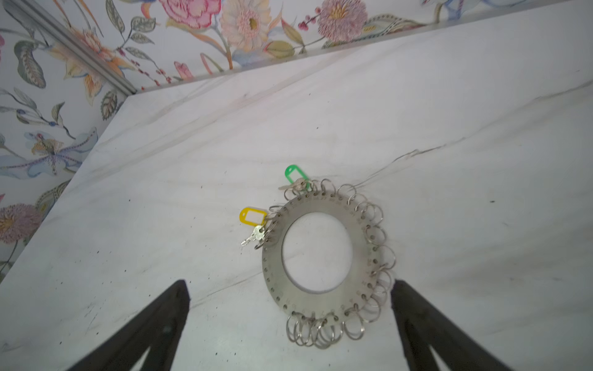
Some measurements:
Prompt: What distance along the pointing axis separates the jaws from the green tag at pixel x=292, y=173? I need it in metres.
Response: About 0.214 metres.

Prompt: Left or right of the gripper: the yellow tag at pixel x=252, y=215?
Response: Left.

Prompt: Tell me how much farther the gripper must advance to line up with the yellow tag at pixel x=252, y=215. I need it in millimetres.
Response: About 182 millimetres.

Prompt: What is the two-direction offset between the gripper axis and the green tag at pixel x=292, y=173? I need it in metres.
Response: 0.010 metres right, then 0.048 metres down.

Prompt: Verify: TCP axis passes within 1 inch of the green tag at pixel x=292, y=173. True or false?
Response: False.

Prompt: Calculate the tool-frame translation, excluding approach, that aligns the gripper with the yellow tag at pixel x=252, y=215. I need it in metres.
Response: 0.049 metres left, then 0.096 metres down.

